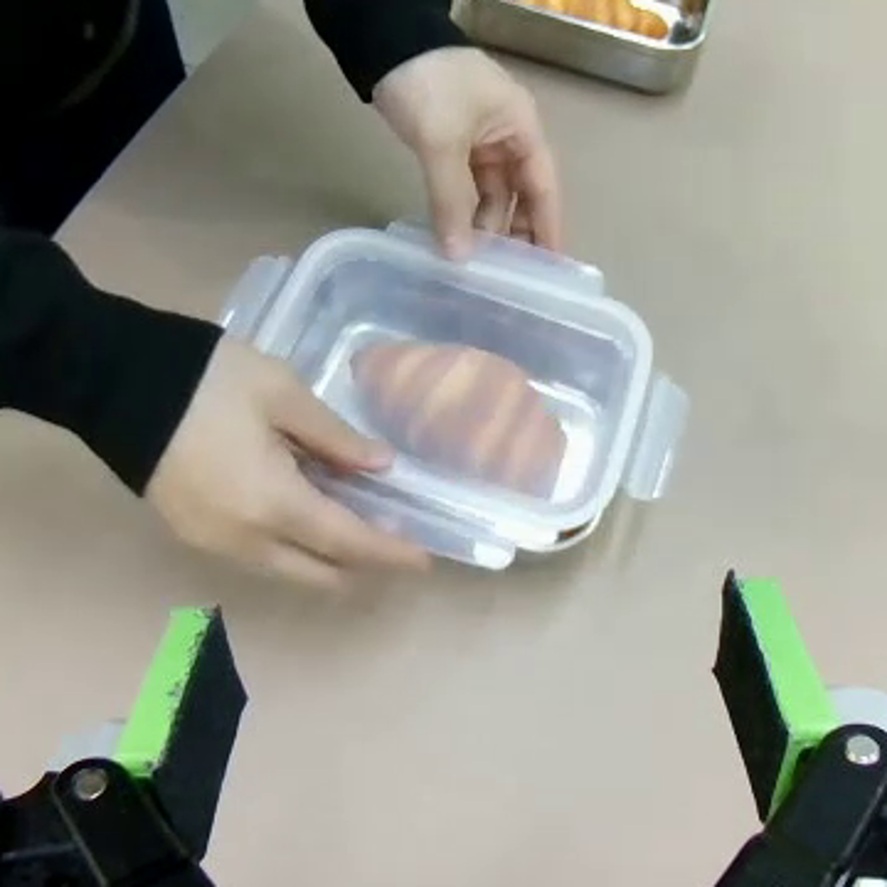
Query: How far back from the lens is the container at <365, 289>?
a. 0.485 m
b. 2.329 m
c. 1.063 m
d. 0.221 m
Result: a.
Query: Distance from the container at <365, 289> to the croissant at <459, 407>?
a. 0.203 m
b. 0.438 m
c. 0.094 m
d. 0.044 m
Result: c.
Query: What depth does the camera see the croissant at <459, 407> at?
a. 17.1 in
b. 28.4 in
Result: a.
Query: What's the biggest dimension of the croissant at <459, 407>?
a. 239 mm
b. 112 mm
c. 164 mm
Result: b.
